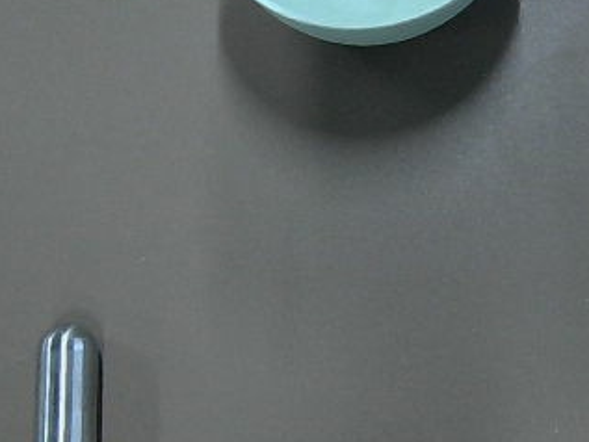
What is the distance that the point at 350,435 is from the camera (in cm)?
35.1

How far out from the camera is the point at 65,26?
0.422 metres

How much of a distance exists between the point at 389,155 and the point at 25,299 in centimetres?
17.5

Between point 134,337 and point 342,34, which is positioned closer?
point 342,34

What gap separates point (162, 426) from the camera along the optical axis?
36.8 cm

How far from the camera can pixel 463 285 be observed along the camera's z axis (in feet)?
1.168

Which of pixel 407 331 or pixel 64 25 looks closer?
pixel 407 331

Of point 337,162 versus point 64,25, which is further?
point 64,25

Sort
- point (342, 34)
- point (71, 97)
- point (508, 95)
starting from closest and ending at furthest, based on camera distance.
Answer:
point (342, 34)
point (508, 95)
point (71, 97)

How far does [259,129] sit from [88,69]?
0.088 metres

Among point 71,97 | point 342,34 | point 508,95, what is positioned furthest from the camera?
point 71,97

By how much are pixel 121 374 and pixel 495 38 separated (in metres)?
0.220

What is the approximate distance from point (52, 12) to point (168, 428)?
0.204 metres

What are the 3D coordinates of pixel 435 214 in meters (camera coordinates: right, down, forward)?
(0.060, -0.003, 0.365)

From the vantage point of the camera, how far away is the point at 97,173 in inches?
15.80

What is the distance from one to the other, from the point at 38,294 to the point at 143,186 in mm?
67

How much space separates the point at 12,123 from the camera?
41.6 centimetres

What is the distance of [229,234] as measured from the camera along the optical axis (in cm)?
38.2

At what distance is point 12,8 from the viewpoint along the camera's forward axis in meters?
0.430

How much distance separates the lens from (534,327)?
0.346 metres

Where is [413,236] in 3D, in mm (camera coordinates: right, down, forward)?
(51, 7, 365)

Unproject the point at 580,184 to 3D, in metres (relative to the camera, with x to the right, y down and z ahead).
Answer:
(0.121, -0.016, 0.356)
